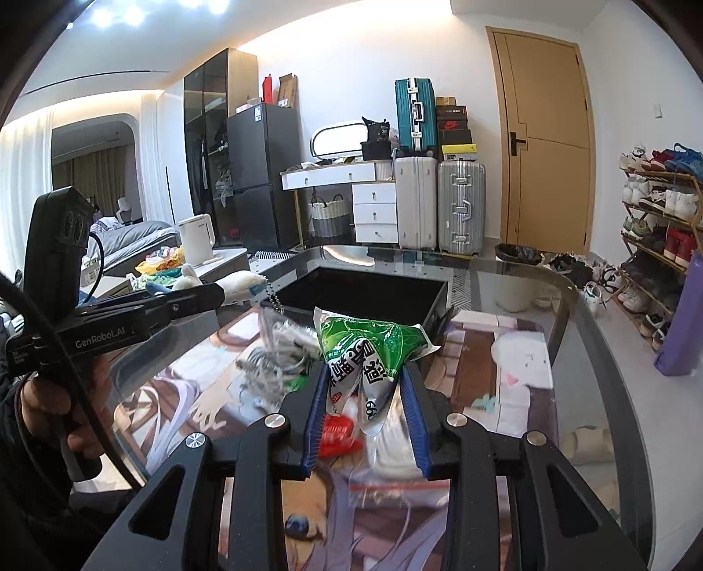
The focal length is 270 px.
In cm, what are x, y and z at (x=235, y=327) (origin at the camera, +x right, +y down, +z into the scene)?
(-19.5, 3.5, 37.3)

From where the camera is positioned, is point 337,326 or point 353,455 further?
point 353,455

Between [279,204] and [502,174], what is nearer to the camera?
[502,174]

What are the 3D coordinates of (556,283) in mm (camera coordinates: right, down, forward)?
(402, -43, 462)

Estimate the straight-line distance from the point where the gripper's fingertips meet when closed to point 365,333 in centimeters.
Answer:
2.3

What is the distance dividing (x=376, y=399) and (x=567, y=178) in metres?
2.623

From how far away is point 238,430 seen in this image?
0.209 meters

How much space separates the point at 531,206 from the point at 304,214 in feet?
6.892

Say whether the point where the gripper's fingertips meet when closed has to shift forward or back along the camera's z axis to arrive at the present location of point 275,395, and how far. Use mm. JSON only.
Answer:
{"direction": "forward", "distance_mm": 77}

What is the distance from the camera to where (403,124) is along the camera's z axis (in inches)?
63.78

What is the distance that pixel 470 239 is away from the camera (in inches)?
70.96

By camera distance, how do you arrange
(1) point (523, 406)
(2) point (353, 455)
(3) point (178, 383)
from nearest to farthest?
(2) point (353, 455), (1) point (523, 406), (3) point (178, 383)

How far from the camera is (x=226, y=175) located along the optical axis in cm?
230.7

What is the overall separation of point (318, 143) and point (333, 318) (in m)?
2.595

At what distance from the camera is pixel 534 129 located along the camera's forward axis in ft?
5.216

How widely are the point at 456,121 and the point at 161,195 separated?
3.552m

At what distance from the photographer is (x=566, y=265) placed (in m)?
1.521

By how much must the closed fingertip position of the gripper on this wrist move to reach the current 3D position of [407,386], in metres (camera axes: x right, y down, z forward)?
(0.015, -0.005, -0.031)

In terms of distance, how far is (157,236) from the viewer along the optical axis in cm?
150.0

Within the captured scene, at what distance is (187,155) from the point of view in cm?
225.0

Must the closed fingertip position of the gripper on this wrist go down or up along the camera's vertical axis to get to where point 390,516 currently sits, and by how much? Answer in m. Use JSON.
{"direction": "down", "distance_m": 0.107}

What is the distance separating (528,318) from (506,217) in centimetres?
214.3

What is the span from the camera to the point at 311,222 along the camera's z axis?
2460mm

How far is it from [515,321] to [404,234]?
173.2cm

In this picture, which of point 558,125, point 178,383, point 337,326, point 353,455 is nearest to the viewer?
point 337,326

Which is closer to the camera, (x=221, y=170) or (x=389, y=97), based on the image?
(x=389, y=97)

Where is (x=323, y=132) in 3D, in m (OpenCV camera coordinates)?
(-0.388, -1.606, 2.138)
